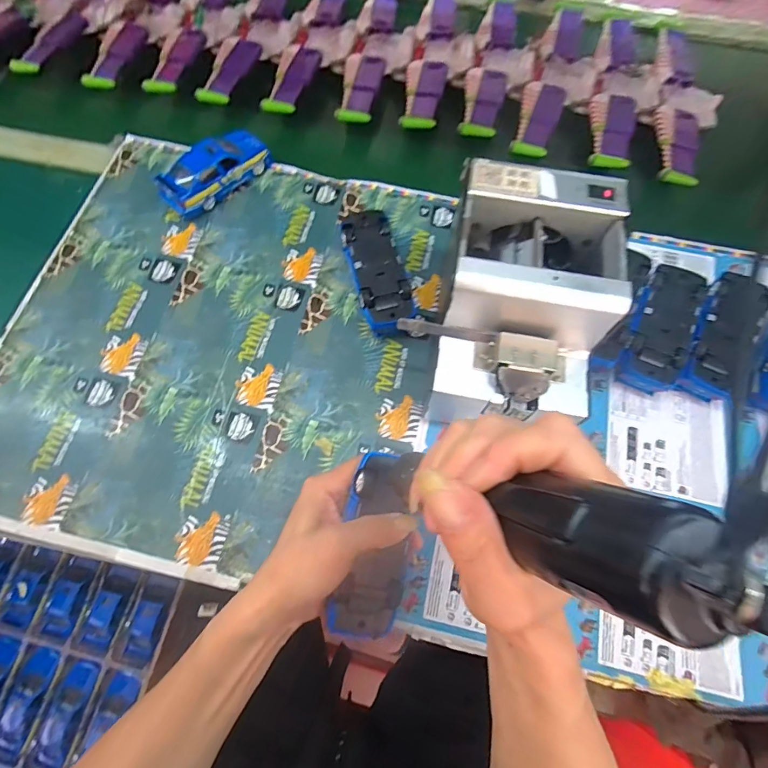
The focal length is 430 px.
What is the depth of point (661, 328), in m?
0.396
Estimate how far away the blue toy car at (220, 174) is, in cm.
48.9
